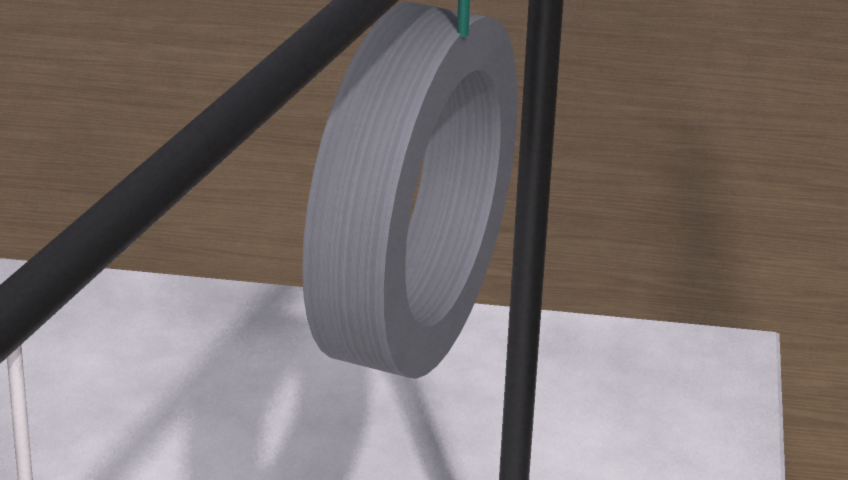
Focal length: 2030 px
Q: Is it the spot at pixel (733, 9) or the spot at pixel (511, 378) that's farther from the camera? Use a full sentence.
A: Measured from the camera, the farther of the spot at pixel (733, 9) and the spot at pixel (511, 378) is the spot at pixel (733, 9).
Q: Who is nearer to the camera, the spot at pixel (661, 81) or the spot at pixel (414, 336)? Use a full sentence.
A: When the spot at pixel (661, 81) and the spot at pixel (414, 336) are compared by distance to the camera, the closer is the spot at pixel (414, 336).
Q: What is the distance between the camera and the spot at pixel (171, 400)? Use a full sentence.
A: Along the camera's viewing axis, the spot at pixel (171, 400) is 35 in out.
